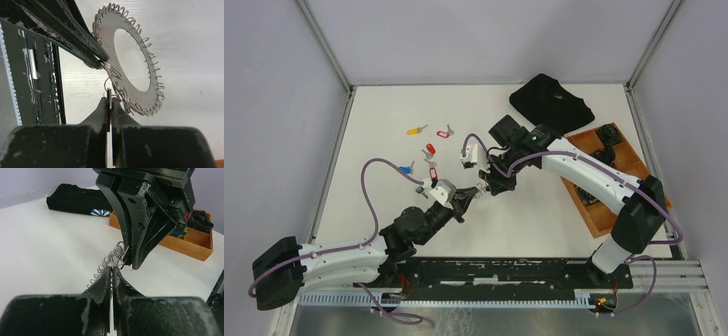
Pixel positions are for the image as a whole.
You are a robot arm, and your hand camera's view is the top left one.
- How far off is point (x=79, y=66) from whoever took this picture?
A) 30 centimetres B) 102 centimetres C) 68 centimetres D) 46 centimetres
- A
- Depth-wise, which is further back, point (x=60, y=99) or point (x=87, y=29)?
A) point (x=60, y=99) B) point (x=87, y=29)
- A
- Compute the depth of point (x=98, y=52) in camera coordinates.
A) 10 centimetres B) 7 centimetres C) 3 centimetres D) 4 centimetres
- A
